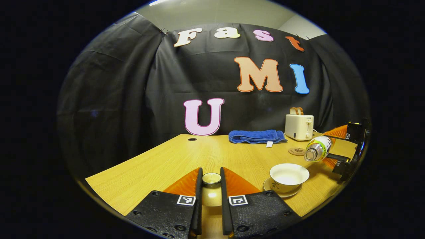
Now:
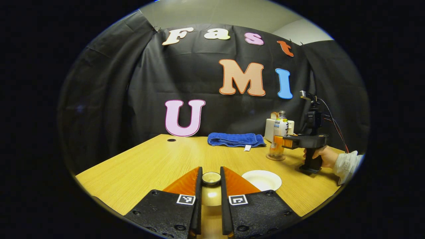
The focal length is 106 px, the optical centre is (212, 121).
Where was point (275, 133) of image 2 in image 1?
[295, 129]
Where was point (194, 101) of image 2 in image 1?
[212, 100]
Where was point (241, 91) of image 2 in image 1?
[259, 88]
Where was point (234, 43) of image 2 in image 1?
[245, 41]
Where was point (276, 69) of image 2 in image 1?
[290, 65]
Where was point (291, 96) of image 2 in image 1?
[307, 91]
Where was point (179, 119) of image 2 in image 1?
[199, 118]
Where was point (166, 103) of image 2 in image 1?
[185, 103]
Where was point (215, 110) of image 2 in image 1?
[235, 108]
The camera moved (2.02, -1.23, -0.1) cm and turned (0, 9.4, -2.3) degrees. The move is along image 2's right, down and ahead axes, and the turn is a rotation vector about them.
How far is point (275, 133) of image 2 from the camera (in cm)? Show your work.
In image 1: (295, 129)
Lens distortion: too large to triangulate
Estimated depth ≈ 35.3 cm
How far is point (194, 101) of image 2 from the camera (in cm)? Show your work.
In image 1: (212, 100)
Lens distortion: small
Corrected for the turn = (212, 100) rotated by (0, -9.4, 2.3) degrees = (195, 99)
Shift in y = 99 − 101 = -2 px, too small to triangulate
Estimated depth ≈ 73.8 cm
